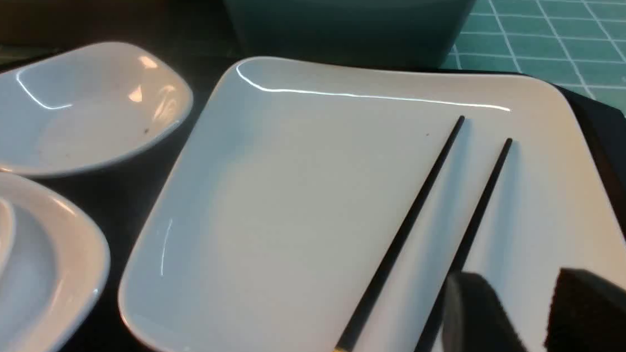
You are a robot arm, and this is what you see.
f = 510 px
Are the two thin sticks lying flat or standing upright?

They are lying flat.

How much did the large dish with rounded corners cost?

The photo can't tell us its price.

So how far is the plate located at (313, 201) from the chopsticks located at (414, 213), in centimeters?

5.7 centimeters

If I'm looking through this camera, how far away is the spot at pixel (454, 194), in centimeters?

29.3 centimeters

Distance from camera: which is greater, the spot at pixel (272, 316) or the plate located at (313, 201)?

the plate located at (313, 201)

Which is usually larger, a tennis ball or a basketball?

A basketball is larger than a tennis ball.

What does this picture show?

A pair of thin black sticks lies on a white, rounded-corner plate, with other white dishes to the left and dark gripper tips at the bottom right.

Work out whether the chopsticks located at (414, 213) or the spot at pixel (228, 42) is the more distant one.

the spot at pixel (228, 42)

